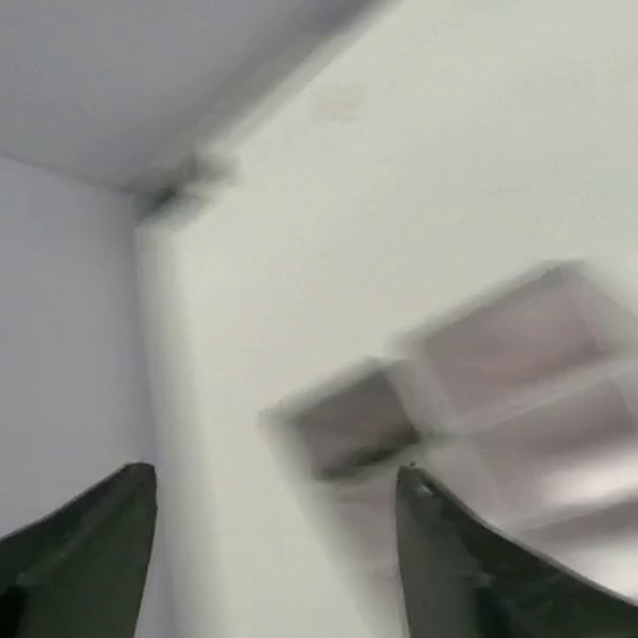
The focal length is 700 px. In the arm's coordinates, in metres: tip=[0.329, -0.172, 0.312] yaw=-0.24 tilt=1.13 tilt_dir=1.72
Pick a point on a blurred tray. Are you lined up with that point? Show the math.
Blurred tray: at (525, 414)
Where the gripper would land if it went straight down: (615, 478)
Error right in the picture ≈ -0.036 m
Error up in the picture ≈ 0.032 m
Picture right, in the arm's axes = (cos(yaw), sin(yaw)) = (cos(-0.24), sin(-0.24)) = (0.971, -0.238)
Picture up, in the arm's axes = (-sin(yaw), cos(yaw)) = (0.238, 0.971)
Move = error right × picture right + error up × picture up = -0.036 × (0.971, -0.238) + 0.032 × (0.238, 0.971) = (-0.027, 0.040) m
Target = tip + move = (0.329, -0.172) + (-0.027, 0.040) = (0.302, -0.132) m
Length of the move = √((-0.027)² + 0.040²) = 0.048 m
Lined up (within 0.02 m)? 0.048 ≥ 0.02, so no
